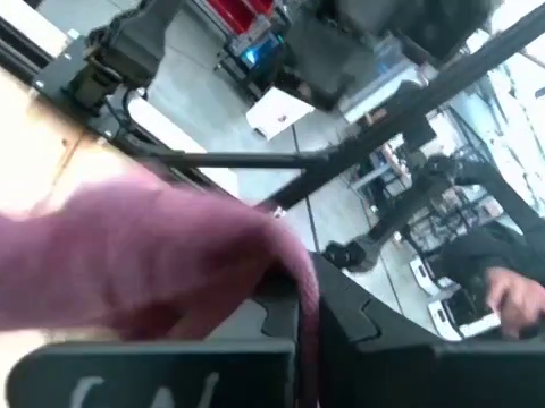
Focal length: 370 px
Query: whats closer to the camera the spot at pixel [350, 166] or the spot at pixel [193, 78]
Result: the spot at pixel [350, 166]
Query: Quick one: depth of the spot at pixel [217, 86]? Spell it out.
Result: three hundred eighty-five centimetres
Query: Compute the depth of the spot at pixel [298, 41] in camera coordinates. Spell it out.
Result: twenty-three centimetres
